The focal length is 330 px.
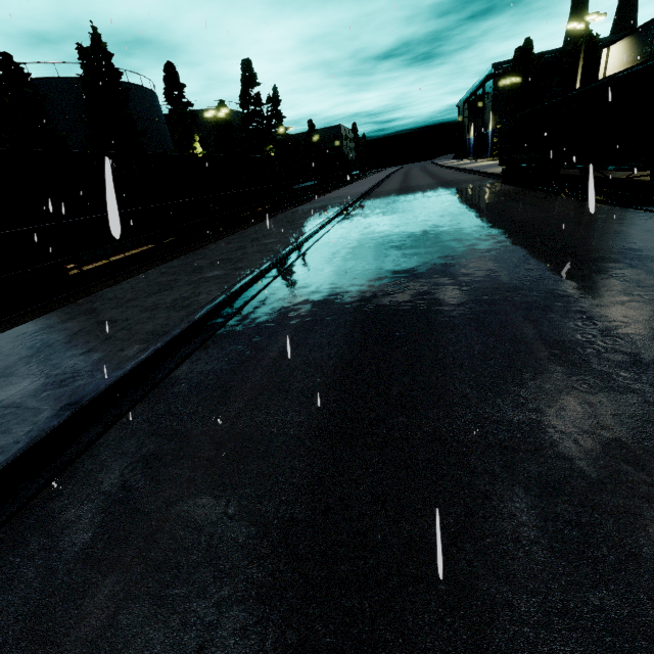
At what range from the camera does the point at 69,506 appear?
3123 millimetres

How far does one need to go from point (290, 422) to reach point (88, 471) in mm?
2209

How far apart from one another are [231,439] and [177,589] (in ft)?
4.69

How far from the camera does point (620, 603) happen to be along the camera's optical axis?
1869 millimetres

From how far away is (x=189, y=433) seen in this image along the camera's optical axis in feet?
12.5

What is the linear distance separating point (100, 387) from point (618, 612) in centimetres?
555

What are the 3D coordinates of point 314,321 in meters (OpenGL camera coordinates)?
(-0.24, 0.11, -6.20)

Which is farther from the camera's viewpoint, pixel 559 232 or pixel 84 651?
pixel 559 232

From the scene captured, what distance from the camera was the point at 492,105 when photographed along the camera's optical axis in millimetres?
63688

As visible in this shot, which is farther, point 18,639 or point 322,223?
point 322,223

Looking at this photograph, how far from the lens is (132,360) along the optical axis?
5203 millimetres

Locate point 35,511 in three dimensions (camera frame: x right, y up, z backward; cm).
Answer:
(-280, -177, -313)

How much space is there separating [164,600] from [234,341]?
4.05 metres

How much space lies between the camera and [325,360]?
4832mm

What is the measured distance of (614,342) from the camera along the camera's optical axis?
4.11 metres

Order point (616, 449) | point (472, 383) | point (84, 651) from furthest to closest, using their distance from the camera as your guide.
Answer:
point (472, 383)
point (616, 449)
point (84, 651)

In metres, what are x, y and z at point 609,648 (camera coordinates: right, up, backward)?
(1.48, -1.69, -1.71)

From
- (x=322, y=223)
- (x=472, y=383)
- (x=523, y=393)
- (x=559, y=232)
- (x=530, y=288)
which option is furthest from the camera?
(x=322, y=223)

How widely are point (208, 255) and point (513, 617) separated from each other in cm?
1340

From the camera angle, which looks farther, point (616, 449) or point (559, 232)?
point (559, 232)

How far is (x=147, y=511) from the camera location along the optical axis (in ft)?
9.62

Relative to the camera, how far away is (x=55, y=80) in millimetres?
29016

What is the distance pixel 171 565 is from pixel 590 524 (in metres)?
3.03
